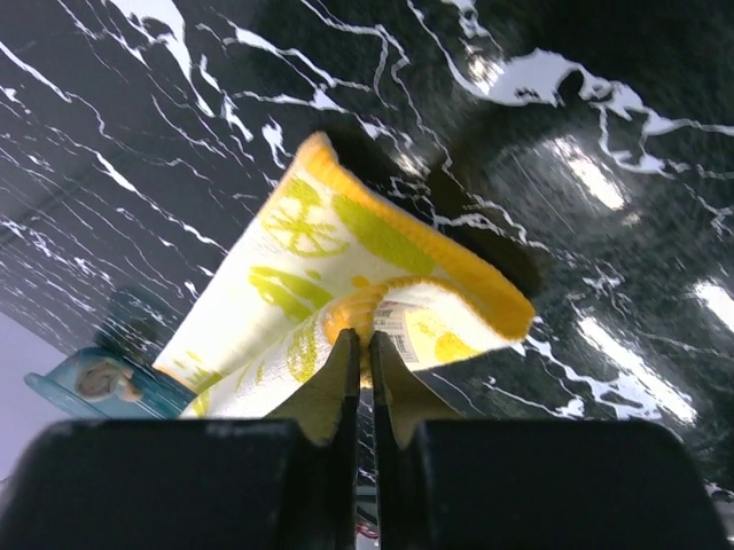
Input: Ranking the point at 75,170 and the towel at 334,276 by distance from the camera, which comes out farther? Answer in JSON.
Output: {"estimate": "point at 75,170"}
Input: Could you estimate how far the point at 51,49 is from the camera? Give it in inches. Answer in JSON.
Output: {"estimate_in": 8.2}
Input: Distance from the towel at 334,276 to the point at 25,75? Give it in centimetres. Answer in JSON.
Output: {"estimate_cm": 19.3}
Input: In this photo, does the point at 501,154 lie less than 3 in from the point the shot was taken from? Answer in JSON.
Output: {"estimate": false}
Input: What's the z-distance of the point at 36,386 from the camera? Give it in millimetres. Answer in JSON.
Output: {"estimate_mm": 629}
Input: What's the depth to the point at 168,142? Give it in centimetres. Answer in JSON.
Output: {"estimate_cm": 22.0}
